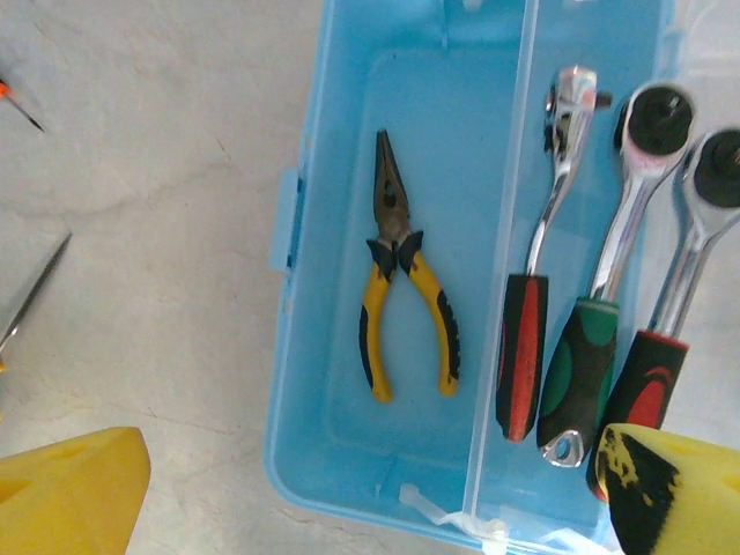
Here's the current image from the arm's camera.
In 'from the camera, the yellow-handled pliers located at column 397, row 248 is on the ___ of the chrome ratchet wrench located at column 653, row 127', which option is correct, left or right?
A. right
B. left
B
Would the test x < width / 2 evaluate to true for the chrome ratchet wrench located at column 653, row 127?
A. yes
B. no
B
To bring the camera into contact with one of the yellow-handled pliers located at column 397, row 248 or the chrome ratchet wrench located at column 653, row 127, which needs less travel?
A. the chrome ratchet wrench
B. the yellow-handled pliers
A
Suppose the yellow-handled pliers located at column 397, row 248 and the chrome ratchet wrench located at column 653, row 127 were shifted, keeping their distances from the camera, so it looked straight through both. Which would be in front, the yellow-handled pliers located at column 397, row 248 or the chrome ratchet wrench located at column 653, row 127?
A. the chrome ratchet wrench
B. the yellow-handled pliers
A
